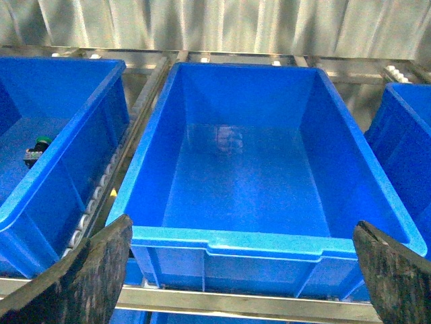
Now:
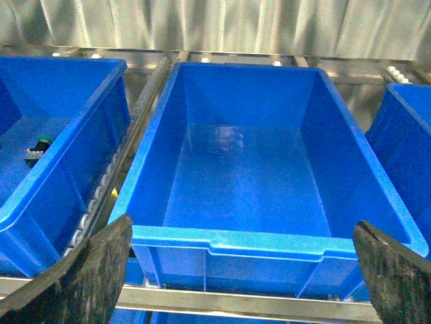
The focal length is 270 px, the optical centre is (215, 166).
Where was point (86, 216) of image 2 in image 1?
[85, 216]
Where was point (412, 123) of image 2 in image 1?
[411, 123]
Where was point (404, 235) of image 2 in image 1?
[403, 235]
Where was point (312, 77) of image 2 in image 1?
[311, 77]
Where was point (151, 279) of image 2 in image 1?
[149, 279]
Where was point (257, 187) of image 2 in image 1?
[256, 187]
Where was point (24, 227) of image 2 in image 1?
[23, 227]
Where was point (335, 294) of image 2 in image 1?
[334, 294]
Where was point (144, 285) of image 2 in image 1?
[143, 286]
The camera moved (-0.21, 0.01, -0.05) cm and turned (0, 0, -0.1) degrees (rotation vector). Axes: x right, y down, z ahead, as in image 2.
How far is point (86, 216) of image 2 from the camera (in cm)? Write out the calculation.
In image 1: (85, 216)
Lens distortion: small
Corrected for the turn = (85, 216) rotated by (0, 0, 0.1) degrees = (85, 216)
Shift in x = 85 − 86 = -1 px, too small to triangulate
Depth by eye ≈ 48.5 cm
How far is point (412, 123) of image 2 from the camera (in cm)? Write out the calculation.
In image 1: (411, 123)
Lens distortion: small
Corrected for the turn = (411, 123) rotated by (0, 0, 0.1) degrees = (411, 123)
Shift in x = 411 − 412 = -1 px, too small to triangulate
Depth by eye ≈ 50.3 cm
